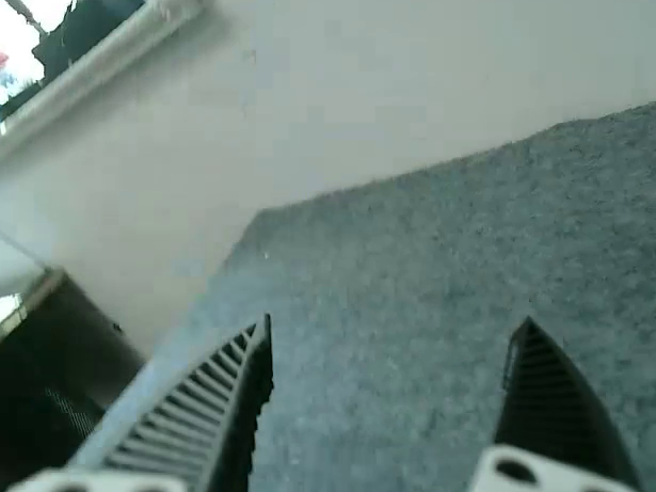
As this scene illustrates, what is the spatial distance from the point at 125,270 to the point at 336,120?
0.61 m

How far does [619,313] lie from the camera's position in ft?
0.86

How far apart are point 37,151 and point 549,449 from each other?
86.3cm

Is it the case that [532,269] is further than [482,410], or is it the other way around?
[532,269]

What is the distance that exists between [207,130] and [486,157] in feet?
1.09

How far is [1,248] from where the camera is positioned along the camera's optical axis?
42.79 inches

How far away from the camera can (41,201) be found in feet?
2.85

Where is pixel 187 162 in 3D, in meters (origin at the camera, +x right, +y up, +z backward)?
(-0.190, 0.112, -0.648)

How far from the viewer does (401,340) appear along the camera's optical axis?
13.04 inches

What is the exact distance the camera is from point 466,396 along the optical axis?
0.27 metres

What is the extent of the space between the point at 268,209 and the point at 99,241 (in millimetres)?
432

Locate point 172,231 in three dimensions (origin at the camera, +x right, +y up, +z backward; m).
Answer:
(-0.251, 0.024, -0.776)

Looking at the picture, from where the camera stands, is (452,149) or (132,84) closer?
(452,149)

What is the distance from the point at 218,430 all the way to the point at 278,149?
0.51 metres

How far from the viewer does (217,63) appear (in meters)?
0.52

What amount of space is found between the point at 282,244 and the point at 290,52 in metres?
0.20

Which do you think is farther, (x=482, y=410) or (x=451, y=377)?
(x=451, y=377)

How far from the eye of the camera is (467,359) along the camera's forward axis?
291mm

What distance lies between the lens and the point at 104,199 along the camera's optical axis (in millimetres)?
787

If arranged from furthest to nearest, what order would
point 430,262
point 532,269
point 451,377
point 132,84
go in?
point 132,84, point 430,262, point 532,269, point 451,377

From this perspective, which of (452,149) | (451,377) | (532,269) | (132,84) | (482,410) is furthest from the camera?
(132,84)

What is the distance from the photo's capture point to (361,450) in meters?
0.28

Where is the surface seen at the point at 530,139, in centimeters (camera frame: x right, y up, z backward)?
(18.2, 9.6, -43.5)
